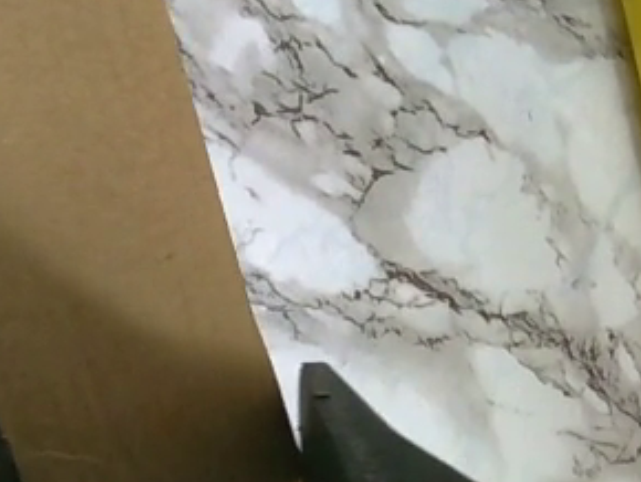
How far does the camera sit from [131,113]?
0.106m

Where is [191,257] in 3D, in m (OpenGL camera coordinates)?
(-0.017, -0.002, -0.115)

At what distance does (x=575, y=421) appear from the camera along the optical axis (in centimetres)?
30.7

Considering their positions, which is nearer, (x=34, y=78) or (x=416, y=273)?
(x=34, y=78)

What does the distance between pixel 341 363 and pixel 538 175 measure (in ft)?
0.292

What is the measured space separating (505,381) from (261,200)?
0.109 meters

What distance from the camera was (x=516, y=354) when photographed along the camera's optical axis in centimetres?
28.9

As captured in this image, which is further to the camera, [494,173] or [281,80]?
[494,173]

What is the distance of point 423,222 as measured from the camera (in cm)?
26.3

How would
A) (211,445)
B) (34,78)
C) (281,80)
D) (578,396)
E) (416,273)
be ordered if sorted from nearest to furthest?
1. (34,78)
2. (211,445)
3. (281,80)
4. (416,273)
5. (578,396)

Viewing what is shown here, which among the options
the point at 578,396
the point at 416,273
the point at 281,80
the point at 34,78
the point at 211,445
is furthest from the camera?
the point at 578,396

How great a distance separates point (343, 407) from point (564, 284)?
193 millimetres

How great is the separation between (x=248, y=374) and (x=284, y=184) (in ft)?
0.391

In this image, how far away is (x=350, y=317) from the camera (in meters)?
0.254

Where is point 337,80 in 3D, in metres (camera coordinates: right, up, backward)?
(0.004, 0.044, -0.241)

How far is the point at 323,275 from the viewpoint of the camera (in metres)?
0.247

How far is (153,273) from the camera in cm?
10.9

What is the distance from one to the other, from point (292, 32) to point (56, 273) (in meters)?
0.148

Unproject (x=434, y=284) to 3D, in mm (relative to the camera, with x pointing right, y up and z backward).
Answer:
(34, -13, -268)

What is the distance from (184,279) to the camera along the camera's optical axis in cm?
11.4

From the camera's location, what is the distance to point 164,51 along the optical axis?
11.1 centimetres

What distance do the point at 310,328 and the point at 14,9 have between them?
0.542 ft

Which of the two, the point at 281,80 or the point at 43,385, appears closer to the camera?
the point at 43,385
